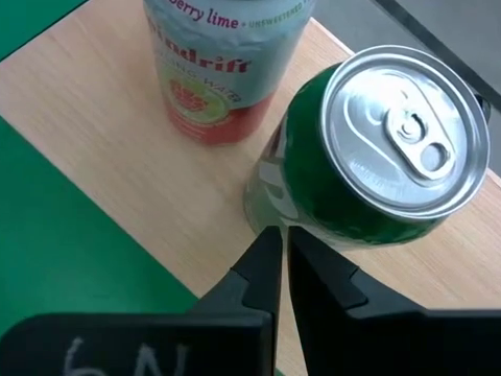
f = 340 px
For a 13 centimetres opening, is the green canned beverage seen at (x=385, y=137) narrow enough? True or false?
true

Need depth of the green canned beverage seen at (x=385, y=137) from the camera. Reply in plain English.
Close to 10.3 centimetres.

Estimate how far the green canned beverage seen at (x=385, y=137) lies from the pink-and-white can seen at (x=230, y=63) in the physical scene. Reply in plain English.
Around 6.1 centimetres.

